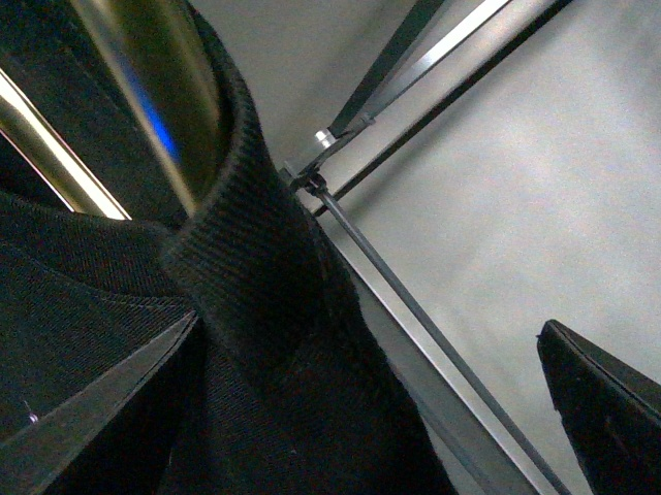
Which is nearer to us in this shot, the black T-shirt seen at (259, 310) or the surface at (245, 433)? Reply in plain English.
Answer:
Of the black T-shirt seen at (259, 310) and the surface at (245, 433), the one in front from the camera's view is the black T-shirt seen at (259, 310).
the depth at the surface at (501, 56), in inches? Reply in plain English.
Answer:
The surface at (501, 56) has a depth from the camera of 36.3in.
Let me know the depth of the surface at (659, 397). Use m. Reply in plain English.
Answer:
From where the picture was taken, the surface at (659, 397) is about 0.072m away.
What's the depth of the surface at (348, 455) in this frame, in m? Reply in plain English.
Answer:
Measured from the camera, the surface at (348, 455) is 0.081m away.
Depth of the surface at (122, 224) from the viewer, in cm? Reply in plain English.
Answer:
The surface at (122, 224) lies at roughly 9.9cm from the camera.
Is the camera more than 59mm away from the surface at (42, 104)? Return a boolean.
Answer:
true
